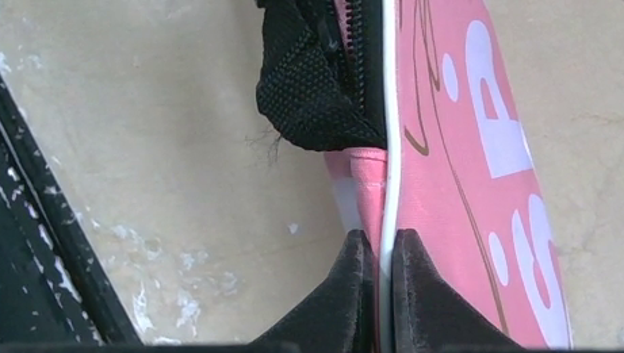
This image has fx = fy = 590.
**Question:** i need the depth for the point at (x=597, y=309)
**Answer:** 0.349 meters from the camera.

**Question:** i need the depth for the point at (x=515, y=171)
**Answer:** 0.274 meters from the camera.

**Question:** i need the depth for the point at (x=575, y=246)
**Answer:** 0.352 meters from the camera.

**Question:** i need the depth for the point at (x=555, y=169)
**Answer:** 0.357 meters from the camera.

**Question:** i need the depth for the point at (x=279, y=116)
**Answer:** 0.138 meters from the camera.

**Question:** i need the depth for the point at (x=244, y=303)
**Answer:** 0.328 meters from the camera.

